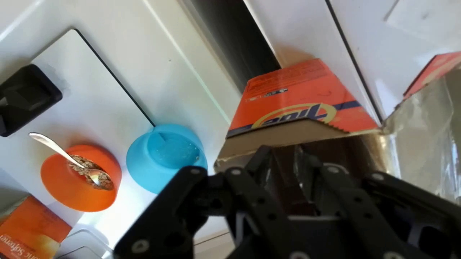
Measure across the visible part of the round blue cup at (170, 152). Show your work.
True span ≈ 11.8 cm
Endpoints: (130, 173), (198, 138)
Span in pixels = √((198 − 130)² + (173 − 138)²) = 76 px
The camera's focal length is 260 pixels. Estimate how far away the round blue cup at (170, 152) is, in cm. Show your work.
Depth = focal length × true span ÷ span in pixels = 260 × 11.8 ÷ 76 = 40.4 cm
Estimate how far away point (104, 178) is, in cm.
45.4
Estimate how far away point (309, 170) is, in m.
0.137
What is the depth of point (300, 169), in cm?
15.6
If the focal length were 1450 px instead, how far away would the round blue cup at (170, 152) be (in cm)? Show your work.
Depth = focal length × true span ÷ span in pixels = 1450 × 11.8 ÷ 76 = 225.1 cm
